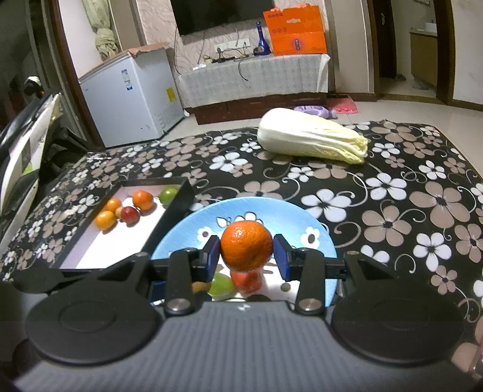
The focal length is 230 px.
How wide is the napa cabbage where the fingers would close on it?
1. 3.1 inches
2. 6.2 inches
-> 1.
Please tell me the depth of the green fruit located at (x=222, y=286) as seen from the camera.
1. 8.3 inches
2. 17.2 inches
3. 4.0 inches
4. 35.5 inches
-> 1.
